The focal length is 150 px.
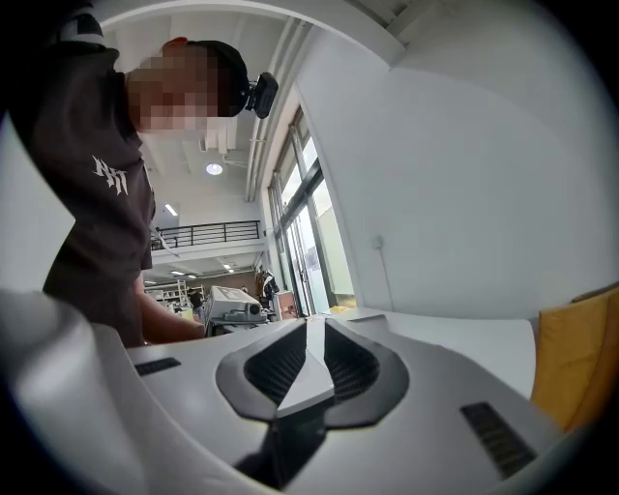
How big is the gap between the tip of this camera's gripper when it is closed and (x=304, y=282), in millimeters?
2960

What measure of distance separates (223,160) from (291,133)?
99.38 inches

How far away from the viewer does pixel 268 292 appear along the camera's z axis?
3.892 meters

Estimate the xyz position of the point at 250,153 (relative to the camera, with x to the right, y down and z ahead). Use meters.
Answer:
(-1.724, -2.637, 3.524)

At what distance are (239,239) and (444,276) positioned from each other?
563.7cm

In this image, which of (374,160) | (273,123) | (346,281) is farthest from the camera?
(273,123)

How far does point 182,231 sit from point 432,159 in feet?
22.325

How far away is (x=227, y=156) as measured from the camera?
378.8 cm

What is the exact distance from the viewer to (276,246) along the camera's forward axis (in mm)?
4606

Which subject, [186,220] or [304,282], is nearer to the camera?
[304,282]

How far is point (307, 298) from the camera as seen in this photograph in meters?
2.948

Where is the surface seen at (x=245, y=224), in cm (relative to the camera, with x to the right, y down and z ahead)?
(-254.6, -84.7, 530.7)

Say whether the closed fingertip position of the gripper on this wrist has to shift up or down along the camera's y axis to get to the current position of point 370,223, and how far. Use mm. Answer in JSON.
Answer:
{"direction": "up", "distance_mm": 226}

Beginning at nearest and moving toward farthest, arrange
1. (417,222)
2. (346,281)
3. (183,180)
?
(417,222) < (346,281) < (183,180)

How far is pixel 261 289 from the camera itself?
4.020 m

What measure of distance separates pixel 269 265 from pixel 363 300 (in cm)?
406.0

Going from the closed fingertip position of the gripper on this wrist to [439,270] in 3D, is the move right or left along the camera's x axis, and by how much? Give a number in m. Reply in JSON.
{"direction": "right", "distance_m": 0.704}

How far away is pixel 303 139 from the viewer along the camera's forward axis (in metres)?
2.538

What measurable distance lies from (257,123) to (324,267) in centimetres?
356.6

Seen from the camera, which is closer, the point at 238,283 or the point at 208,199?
the point at 208,199

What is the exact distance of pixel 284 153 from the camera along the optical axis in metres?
3.514

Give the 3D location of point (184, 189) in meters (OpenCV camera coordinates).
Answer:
(-5.123, -2.294, 4.568)

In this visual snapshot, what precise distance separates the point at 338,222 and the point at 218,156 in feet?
16.917

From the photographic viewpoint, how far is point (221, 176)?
16.597ft

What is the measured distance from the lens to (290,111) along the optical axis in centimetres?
245.1

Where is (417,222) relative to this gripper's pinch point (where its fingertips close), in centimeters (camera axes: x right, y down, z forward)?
(62.3, -19.2, 62.7)

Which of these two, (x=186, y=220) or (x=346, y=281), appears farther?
(x=186, y=220)
